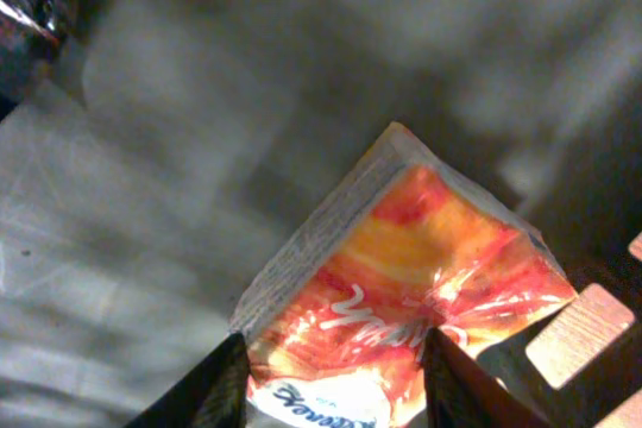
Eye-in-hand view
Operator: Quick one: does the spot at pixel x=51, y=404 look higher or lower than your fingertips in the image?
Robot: lower
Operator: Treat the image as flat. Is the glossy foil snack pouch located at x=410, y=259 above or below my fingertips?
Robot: above
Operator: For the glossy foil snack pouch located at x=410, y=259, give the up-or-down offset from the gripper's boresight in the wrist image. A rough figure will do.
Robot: up: 28 millimeters
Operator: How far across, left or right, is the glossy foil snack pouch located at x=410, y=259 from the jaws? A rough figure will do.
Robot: right: 16 millimeters
